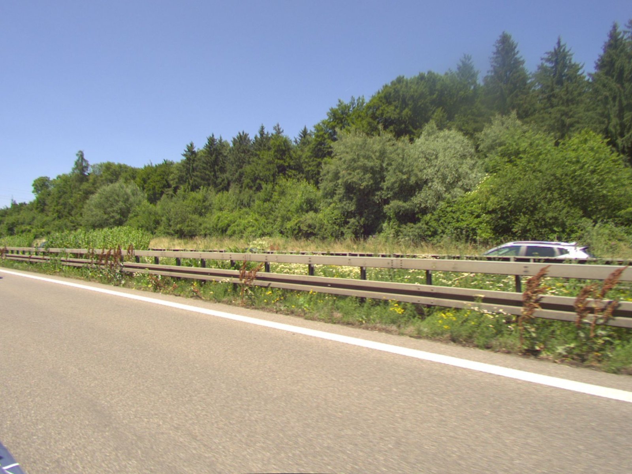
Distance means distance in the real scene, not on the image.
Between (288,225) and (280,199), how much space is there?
268 inches

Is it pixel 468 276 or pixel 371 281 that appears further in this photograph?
pixel 371 281

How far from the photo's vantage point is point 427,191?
39.0 meters

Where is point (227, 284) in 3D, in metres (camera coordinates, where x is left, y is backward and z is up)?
(2.37, -10.35, -1.23)

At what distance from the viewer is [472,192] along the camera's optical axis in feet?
118

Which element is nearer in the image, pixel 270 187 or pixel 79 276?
pixel 79 276

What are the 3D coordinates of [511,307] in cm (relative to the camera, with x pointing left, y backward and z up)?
(-270, -566, -95)

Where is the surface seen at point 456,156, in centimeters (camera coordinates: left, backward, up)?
(-1277, -3703, 721)

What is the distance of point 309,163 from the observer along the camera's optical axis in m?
68.1

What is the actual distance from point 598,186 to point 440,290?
29.8 meters

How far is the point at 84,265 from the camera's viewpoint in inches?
589

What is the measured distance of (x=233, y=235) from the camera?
53.9 m

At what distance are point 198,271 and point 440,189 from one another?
29.6 metres

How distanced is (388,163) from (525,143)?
11.7m

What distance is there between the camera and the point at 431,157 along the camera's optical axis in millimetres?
38271

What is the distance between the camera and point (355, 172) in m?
37.4

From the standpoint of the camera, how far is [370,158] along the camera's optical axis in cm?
3976

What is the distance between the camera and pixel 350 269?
9.35m

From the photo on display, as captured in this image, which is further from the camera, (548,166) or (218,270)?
(548,166)

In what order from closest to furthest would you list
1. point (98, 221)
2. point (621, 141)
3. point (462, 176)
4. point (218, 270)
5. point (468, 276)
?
point (468, 276) → point (218, 270) → point (462, 176) → point (621, 141) → point (98, 221)

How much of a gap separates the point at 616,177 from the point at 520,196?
631 centimetres

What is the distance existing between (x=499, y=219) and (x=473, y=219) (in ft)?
6.82

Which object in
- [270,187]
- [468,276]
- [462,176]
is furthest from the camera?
[270,187]
